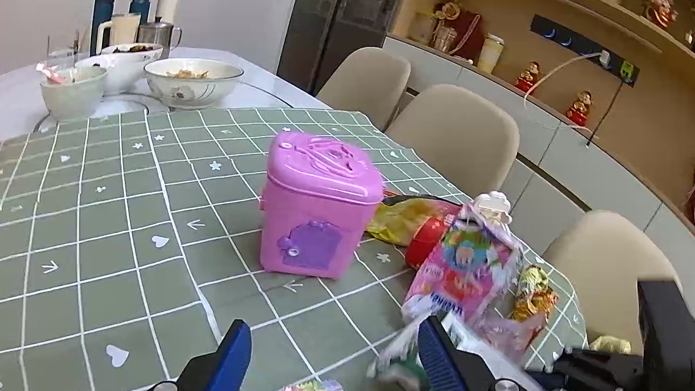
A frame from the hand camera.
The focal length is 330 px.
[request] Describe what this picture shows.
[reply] A dining table with a green checked cloth holds a pink plastic container, a pile of colorful snack packages and some bowls, with beige chairs and a cabinet behind it.
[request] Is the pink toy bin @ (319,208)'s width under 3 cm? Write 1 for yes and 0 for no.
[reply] 0
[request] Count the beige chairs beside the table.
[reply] There are three beige chairs.
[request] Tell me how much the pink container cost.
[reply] Can't tell from the photo.
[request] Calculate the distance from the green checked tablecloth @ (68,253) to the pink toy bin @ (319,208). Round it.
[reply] 21 cm
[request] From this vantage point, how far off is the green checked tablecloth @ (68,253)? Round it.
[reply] 20 cm
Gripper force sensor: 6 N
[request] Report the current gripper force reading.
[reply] The gripper force reading is 6 N.
